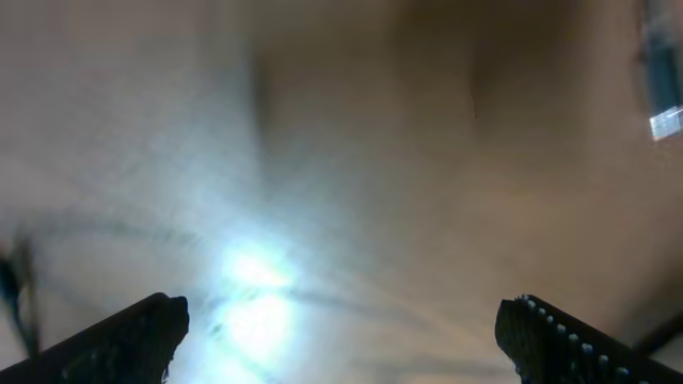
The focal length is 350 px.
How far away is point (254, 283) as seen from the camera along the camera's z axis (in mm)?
174

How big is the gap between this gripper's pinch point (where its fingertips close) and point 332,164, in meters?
0.078

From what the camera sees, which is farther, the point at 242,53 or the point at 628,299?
the point at 628,299

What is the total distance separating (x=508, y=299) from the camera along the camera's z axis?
0.190 metres

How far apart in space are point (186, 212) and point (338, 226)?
0.071 meters

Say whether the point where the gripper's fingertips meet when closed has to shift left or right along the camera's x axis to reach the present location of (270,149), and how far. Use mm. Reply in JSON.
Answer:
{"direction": "left", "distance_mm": 31}

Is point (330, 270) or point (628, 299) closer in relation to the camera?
point (330, 270)

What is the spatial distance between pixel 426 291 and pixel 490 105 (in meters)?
0.099

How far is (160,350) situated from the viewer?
9.1cm

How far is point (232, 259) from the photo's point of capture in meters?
0.169

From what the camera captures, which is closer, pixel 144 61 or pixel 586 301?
pixel 144 61

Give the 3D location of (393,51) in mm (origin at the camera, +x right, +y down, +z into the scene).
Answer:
(21, -59, 144)

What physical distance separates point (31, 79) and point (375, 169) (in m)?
0.145

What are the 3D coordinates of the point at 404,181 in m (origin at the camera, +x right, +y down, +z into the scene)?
(0.029, -0.005, 0.163)

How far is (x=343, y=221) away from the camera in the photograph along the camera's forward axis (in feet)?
0.548

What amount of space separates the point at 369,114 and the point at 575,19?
9.6 centimetres

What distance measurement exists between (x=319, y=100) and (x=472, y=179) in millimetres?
81

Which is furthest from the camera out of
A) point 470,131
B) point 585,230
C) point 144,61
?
point 585,230

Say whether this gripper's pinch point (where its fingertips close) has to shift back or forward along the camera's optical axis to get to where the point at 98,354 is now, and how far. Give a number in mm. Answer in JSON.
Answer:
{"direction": "back", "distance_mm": 28}

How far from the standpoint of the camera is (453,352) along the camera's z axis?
19.8 centimetres

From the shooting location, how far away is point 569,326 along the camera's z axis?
74 millimetres

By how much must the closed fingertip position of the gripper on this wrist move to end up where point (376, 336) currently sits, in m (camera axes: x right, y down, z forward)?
(0.019, 0.046, 0.095)

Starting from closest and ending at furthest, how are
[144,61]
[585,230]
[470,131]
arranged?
[144,61]
[470,131]
[585,230]

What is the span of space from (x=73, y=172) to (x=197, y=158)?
0.054 m

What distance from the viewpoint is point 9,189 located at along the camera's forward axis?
5.87 inches

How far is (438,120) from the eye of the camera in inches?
6.11

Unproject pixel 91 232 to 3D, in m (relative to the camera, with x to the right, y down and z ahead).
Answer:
(-0.117, 0.018, 0.158)
